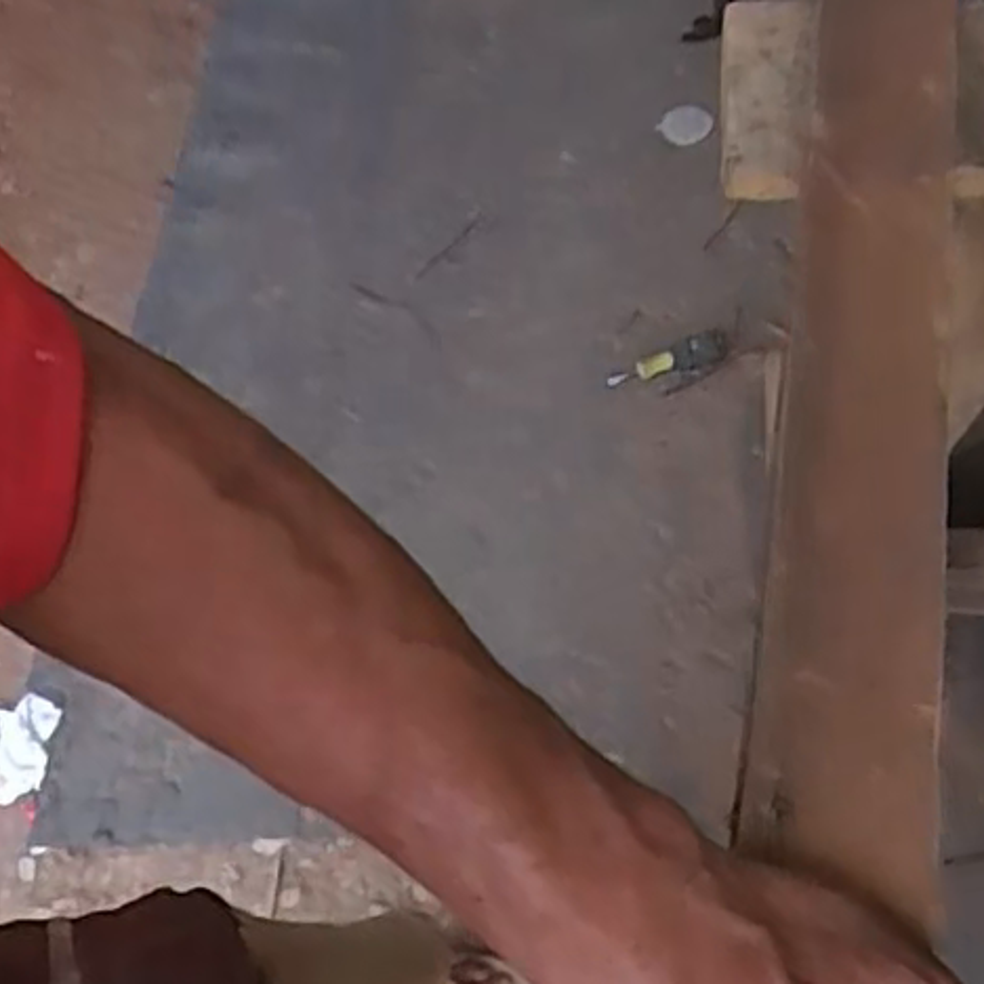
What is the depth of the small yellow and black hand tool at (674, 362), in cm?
143.8
